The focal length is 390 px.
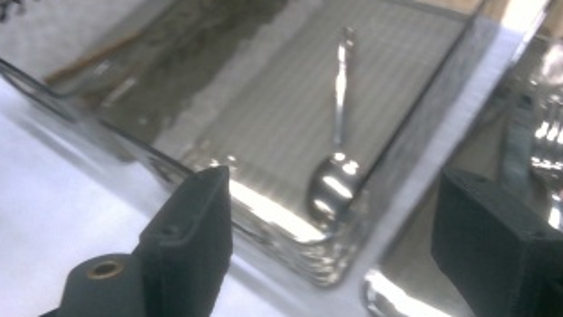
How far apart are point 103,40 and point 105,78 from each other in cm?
17.3

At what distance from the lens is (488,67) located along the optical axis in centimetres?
28.5

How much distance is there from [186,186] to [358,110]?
217 mm

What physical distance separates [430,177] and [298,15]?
18.9cm

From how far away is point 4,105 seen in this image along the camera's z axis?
14.66 inches

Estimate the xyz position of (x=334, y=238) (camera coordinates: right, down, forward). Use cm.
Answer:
(2.3, 3.5, 16.8)

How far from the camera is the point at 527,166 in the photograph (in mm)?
235

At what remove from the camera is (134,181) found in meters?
0.294

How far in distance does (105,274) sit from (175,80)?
21.3 centimetres

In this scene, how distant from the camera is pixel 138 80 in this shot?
23.8 centimetres

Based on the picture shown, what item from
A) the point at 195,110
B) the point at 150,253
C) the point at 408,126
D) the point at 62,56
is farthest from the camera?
the point at 62,56

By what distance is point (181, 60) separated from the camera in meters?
0.263

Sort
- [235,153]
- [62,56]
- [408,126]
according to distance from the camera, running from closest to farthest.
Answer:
[408,126], [235,153], [62,56]

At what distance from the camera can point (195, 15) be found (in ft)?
0.943

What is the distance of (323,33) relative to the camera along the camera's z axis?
13.46 inches

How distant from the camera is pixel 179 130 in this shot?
30.5 centimetres

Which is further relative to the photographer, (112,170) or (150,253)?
(112,170)

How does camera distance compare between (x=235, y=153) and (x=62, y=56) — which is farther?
(x=62, y=56)

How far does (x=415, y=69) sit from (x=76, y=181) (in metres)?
0.274

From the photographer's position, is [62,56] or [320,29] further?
[62,56]

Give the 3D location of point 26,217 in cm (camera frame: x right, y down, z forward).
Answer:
(-18.8, 4.4, 29.5)

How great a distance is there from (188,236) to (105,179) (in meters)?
0.258

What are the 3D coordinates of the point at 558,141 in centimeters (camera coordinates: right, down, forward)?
(17.6, -1.1, 24.2)
